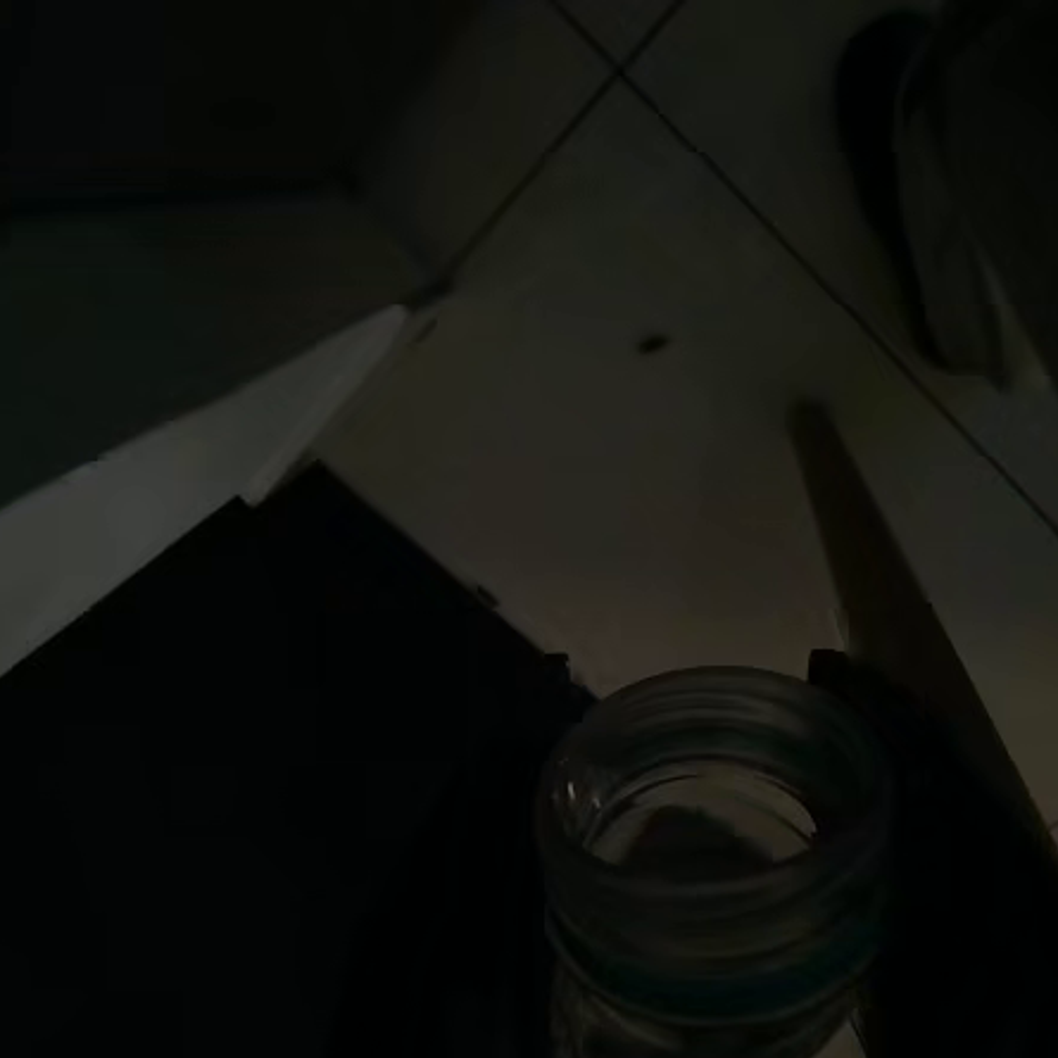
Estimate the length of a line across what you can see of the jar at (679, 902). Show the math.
Physical size ≈ 2.6 cm
Opposite edges: (550, 910), (885, 891)
Size in pixels = √((885 − 550)² + (910 − 891)²) = 336 px
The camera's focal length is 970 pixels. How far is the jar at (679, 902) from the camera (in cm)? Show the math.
Distance from the camera = focal length × physical size / size in pixels = 970 × 2.6 / 336 = 7.5 cm
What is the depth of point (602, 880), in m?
0.073
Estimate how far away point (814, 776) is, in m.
0.087
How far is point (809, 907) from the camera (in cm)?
7.1
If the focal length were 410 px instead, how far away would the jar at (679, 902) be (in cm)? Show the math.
Distance from the camera = focal length × physical size / size in pixels = 410 × 2.6 / 336 = 3.2 cm
